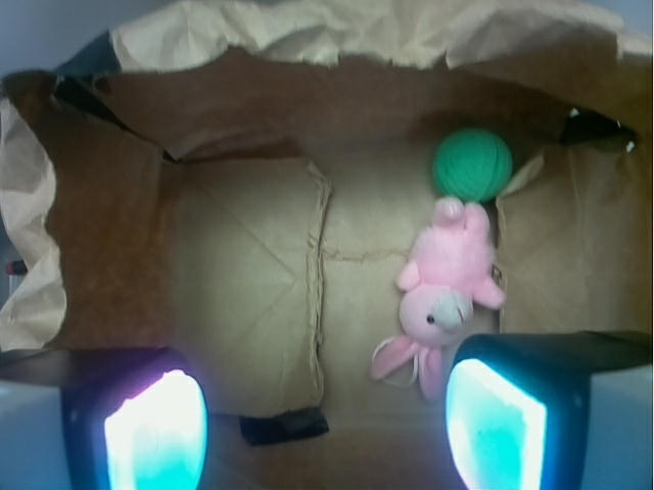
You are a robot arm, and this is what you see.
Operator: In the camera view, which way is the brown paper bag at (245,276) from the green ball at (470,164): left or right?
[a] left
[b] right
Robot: a
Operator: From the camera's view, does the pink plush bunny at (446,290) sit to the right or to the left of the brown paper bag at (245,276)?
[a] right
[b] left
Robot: a
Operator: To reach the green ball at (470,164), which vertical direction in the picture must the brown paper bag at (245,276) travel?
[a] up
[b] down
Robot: a
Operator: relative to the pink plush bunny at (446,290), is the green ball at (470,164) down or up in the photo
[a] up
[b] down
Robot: a
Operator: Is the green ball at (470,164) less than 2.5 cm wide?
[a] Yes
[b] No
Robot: b
